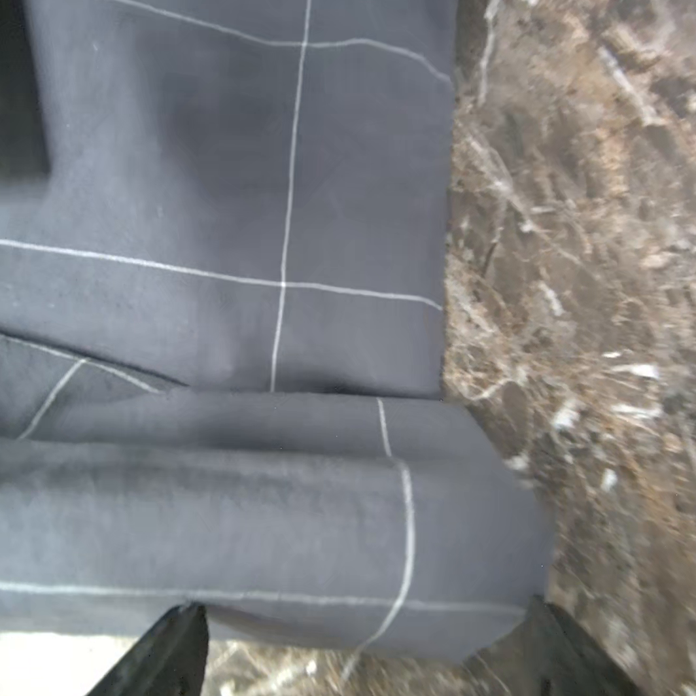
In image terms, is the fabric at (167, 322) left of the end effector?
Answer: Yep
Still short of the fabric at (167, 322) after the jaws advance 3 cm straight ahead?
Answer: Yep
Camera frame question: should the TCP go up or down to point at the fabric at (167, 322)?
Answer: Up
